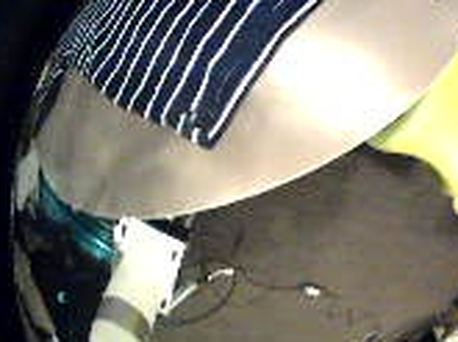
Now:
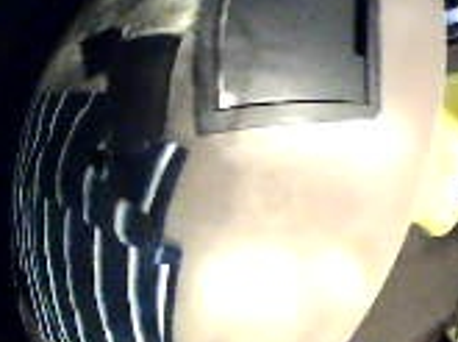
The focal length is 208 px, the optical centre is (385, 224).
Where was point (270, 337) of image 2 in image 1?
[330, 77]
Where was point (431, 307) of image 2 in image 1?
[427, 294]
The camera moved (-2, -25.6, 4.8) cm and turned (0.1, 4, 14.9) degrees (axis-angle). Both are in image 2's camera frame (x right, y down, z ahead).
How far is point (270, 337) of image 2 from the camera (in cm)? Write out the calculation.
Match in image 1: (330, 77)
Lens distortion: too large to triangulate
Depth by eye ≈ 16.1 cm
